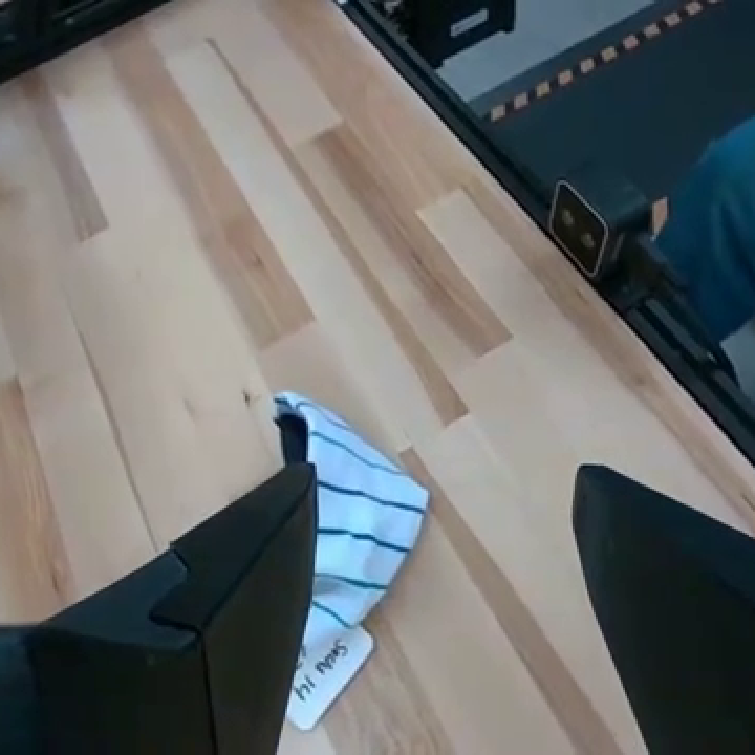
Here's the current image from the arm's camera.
For the fingertips to be even with the cloth located at (372, 500), the arm must advance 0.180m.
In the left-right direction, the cloth located at (372, 500) is displaced from the claw by 0.017m left.
